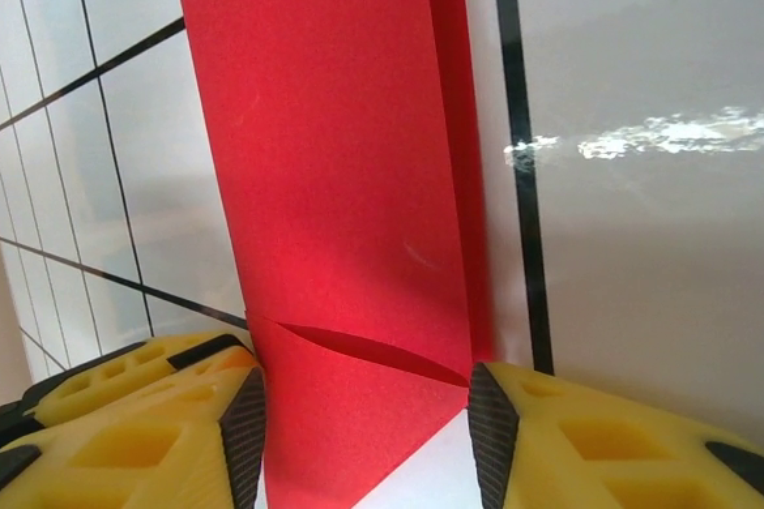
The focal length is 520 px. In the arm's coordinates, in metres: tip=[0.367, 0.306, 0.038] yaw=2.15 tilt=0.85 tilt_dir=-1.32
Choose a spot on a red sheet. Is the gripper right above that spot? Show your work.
Red sheet: at (331, 169)
Spot straight below the gripper: (442, 349)
Offset right in the image: about -0.033 m
Offset up in the image: about 0.035 m
Image right, in the arm's axes = (cos(yaw), sin(yaw)) = (cos(2.15), sin(2.15)) = (-0.547, 0.837)
Image up, in the arm's axes = (-sin(yaw), cos(yaw)) = (-0.837, -0.547)
Move = offset right * image right + offset up * image up = -0.033 * (-0.547, 0.837) + 0.035 * (-0.837, -0.547) = (-0.011, -0.047) m
New position = tip + move = (0.367, 0.306) + (-0.011, -0.047) = (0.356, 0.259) m
Length of the move = sqrt((-0.011)^2 + (-0.047)^2) = 0.048 m
Lined up (within 0.02 m)? 0.048 >= 0.02, so no
